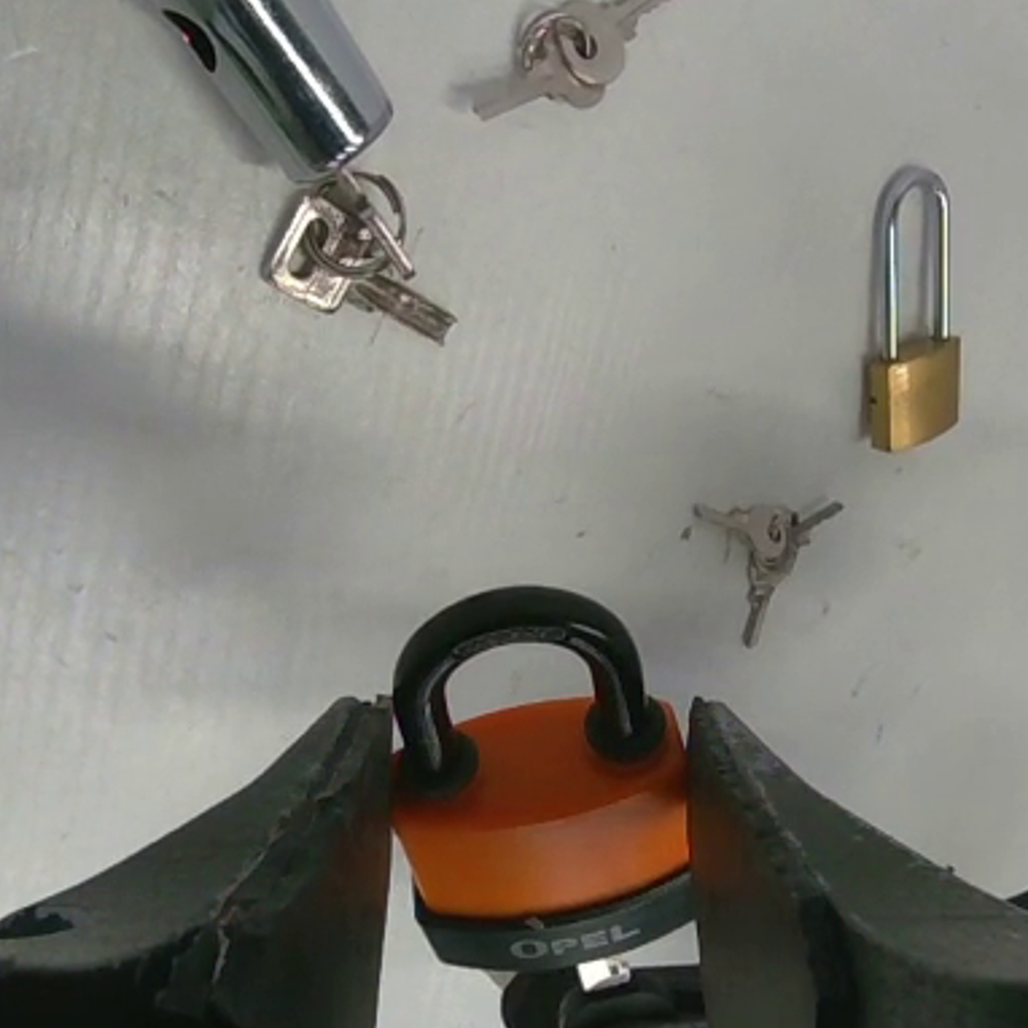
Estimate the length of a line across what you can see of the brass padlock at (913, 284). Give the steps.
Actual size ≈ 7.4 cm
Opposite edges: (913, 168), (913, 445)
Size in pixels = 445 - 168 = 277 px
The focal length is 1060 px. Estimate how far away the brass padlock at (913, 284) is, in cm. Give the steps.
Distance = focal length × actual size / size in pixels = 1060 × 7.4 / 277 = 28.3 cm
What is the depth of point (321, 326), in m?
0.198
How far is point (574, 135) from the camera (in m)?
0.214
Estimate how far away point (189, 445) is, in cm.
19.2
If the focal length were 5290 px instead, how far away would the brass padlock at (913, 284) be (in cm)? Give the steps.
Distance = focal length × actual size / size in pixels = 5290 × 7.4 / 277 = 141.3 cm
